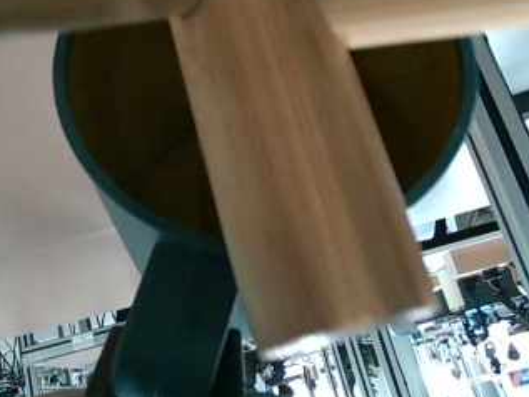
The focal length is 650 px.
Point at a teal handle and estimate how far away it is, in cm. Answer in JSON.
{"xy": [184, 346], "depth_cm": 12.1}
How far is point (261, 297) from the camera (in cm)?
8.4
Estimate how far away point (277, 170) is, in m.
0.086
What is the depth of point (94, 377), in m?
0.133
